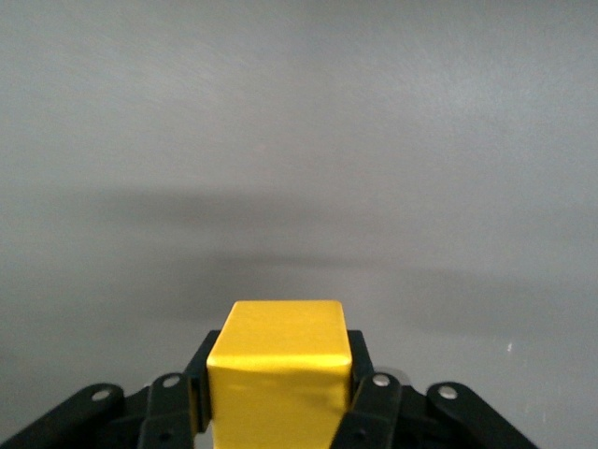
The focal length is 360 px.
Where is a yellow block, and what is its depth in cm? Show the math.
Location: (278, 360)
Opposite edges: (208, 374), (349, 374)
Size in the image = 349 − 208 = 141 px
Actual size ≈ 4.6 cm
Distance = focal length × actual size ÷ size in the image = 360 × 4.6 ÷ 141 = 11.7 cm
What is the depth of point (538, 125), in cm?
27.7
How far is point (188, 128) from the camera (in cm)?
29.6
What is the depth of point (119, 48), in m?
0.28
